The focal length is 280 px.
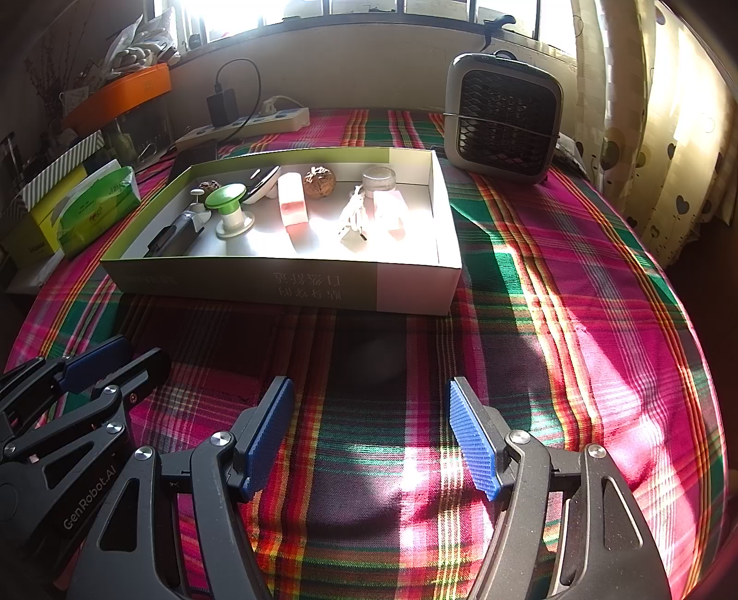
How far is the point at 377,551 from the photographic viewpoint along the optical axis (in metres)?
0.08

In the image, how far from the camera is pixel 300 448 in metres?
0.11

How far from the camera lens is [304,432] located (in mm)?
112

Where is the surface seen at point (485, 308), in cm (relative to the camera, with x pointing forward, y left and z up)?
(15.0, -6.7, 0.1)

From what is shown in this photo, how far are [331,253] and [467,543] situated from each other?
6.86 inches

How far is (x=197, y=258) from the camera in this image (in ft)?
0.42

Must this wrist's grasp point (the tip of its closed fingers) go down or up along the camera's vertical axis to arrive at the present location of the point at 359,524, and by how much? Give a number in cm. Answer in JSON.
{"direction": "down", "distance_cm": 4.6}

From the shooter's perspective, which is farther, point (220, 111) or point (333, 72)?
point (333, 72)

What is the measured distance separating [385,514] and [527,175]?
0.992ft

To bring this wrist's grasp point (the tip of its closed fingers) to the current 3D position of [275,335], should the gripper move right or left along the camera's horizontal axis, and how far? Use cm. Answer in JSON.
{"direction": "left", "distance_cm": 4.9}

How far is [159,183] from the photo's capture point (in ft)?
0.97

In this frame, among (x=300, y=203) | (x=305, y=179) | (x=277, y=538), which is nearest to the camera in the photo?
(x=277, y=538)

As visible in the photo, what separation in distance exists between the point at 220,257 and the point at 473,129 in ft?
0.81

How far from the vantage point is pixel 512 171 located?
23.4 centimetres

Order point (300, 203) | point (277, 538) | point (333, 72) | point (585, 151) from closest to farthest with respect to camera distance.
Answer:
point (277, 538) < point (300, 203) < point (585, 151) < point (333, 72)

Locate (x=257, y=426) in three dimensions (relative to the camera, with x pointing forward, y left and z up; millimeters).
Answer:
(78, 34, -36)

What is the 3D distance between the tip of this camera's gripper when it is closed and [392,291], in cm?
4.6

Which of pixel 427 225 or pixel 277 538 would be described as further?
pixel 427 225

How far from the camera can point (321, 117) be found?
41.9 centimetres

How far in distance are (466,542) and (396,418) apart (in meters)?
0.06

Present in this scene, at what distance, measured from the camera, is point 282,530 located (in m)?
0.08

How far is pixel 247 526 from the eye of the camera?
8.3cm

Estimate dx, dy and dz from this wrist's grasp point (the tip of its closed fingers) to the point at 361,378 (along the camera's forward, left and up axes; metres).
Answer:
(-0.002, 0.004, 0.005)

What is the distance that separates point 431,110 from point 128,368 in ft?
2.01

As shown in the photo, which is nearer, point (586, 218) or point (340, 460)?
point (340, 460)

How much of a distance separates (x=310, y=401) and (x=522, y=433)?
8.8cm

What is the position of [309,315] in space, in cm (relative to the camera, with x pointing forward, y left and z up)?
(14.9, 3.1, -0.3)
